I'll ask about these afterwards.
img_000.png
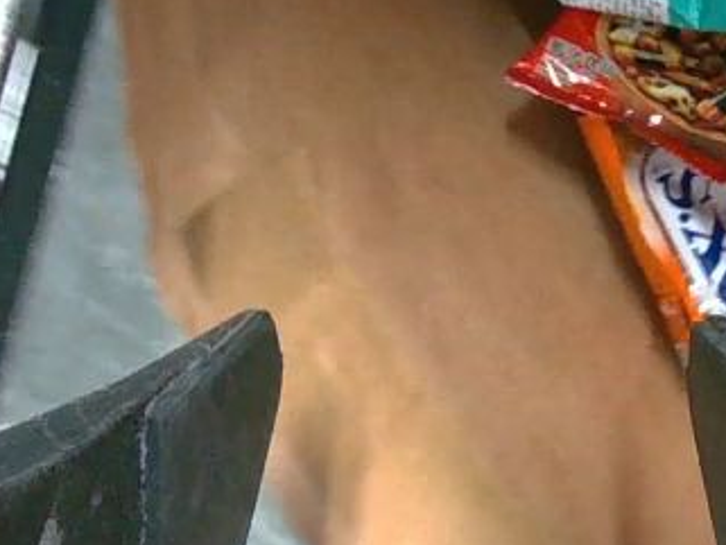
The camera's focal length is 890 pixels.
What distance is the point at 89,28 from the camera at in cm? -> 29.9 cm.
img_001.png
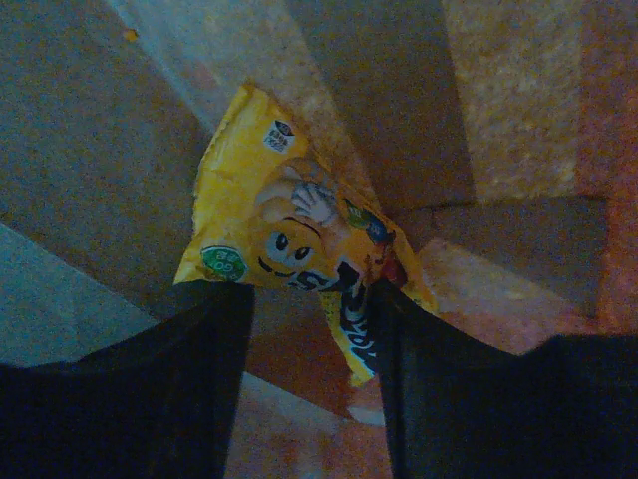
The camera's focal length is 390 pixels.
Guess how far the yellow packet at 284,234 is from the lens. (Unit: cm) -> Depth: 11.1 cm.
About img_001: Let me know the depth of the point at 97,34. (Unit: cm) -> It's roughly 9.5 cm from the lens.
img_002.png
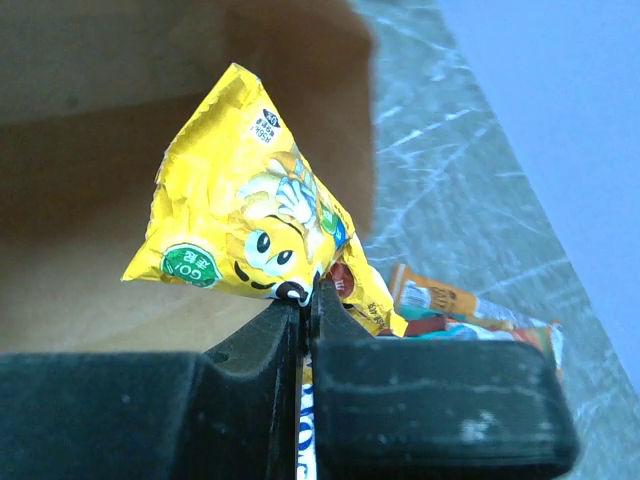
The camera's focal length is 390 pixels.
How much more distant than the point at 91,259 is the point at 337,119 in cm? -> Approximately 13.8 cm.
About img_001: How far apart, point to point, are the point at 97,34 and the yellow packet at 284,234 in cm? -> Roughly 6.8 cm.
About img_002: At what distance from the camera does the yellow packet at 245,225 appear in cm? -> Roughly 11.0 cm from the viewpoint.
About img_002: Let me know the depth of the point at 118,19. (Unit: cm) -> 37.4 cm.
